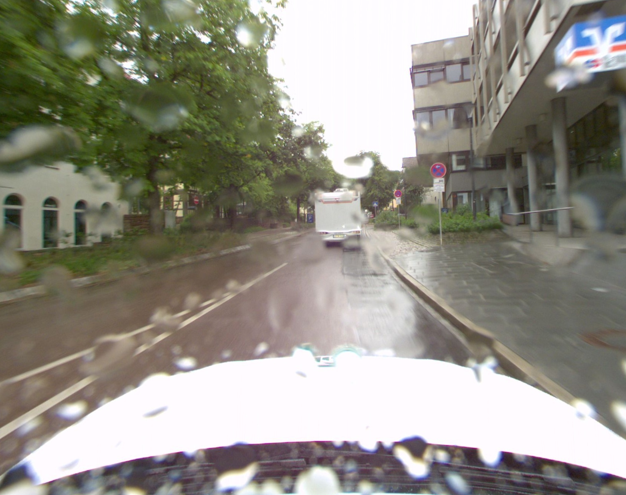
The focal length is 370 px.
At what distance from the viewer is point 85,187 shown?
19.7 m

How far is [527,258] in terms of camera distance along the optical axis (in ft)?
29.3

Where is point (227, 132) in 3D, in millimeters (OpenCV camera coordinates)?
(-2729, -3691, 11798)

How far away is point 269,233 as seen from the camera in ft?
112

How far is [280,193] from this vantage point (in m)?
38.9

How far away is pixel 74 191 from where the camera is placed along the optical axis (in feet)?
62.6

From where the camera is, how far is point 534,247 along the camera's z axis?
9.40 meters

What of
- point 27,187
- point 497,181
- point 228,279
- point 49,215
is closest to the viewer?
point 228,279

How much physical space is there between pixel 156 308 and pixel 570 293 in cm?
662

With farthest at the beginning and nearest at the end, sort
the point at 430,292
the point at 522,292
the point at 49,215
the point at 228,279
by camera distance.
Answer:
1. the point at 49,215
2. the point at 228,279
3. the point at 430,292
4. the point at 522,292

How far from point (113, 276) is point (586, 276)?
11.0m

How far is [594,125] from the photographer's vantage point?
659 inches

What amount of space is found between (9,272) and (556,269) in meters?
12.9

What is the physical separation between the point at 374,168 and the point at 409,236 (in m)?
40.0

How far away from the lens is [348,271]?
17.4 m

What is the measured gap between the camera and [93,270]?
10076 millimetres

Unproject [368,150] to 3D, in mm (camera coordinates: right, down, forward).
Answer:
(10079, -17157, 64410)

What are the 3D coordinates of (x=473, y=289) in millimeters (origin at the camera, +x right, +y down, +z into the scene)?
(2837, 713, 6498)

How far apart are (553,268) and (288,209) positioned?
49.4 metres

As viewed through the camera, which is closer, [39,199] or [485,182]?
[39,199]

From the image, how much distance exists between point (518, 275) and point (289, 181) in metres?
32.1

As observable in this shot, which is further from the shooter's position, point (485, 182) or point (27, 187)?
point (485, 182)

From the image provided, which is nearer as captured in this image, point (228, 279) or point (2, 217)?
point (228, 279)
